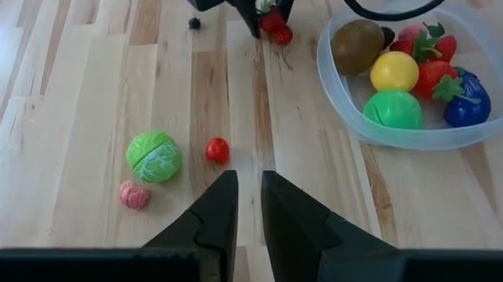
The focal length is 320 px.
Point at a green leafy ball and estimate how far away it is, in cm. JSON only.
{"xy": [153, 152], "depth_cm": 28.0}
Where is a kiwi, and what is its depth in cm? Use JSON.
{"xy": [358, 41], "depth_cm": 31.5}
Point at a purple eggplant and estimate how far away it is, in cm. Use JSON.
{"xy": [469, 106], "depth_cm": 28.9}
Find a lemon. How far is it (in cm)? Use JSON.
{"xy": [395, 66], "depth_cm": 30.9}
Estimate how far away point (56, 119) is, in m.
0.348
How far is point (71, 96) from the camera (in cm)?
36.1
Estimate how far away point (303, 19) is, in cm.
39.0
